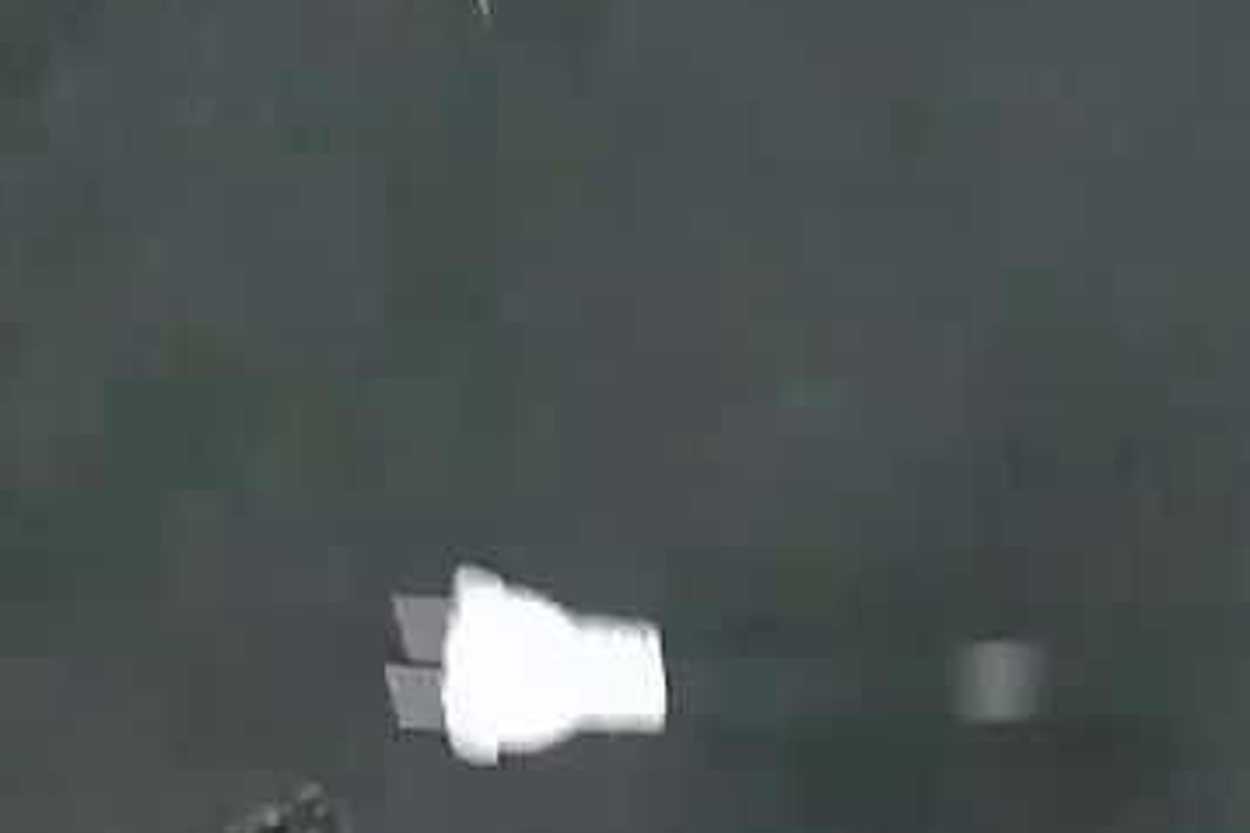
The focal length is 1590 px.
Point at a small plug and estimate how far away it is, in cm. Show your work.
Position in the image: (540, 677)
Opposite edges: (497, 764), (548, 600)
Span in pixels = √((548 - 497)² + (764 - 600)²) = 172 px
True span ≈ 3.1 cm
Depth = focal length × true span / span in pixels = 1590 × 3.1 / 172 = 28.7 cm
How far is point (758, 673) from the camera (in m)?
0.295
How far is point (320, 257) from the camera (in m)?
0.256
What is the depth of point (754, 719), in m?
0.297
